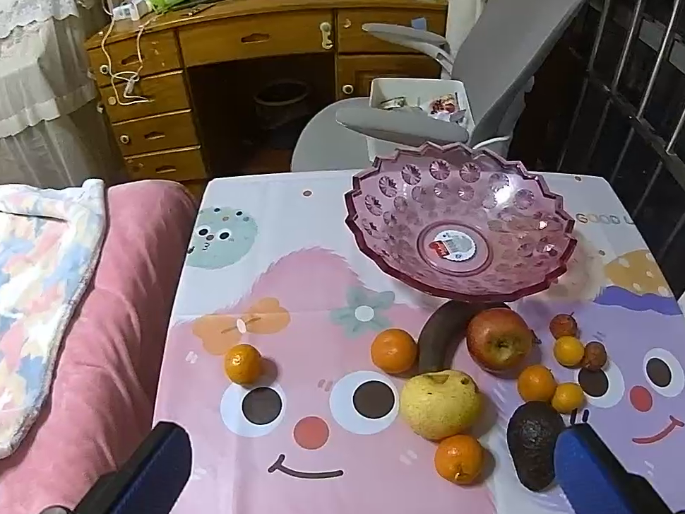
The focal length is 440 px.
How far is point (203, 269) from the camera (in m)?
0.527
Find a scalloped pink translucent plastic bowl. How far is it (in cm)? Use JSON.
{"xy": [455, 221], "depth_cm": 57.8}
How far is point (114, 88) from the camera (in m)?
1.156
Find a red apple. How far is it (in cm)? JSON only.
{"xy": [498, 336], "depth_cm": 40.9}
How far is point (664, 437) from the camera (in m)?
0.392
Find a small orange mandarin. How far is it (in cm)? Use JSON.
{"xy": [243, 359], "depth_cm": 41.3}
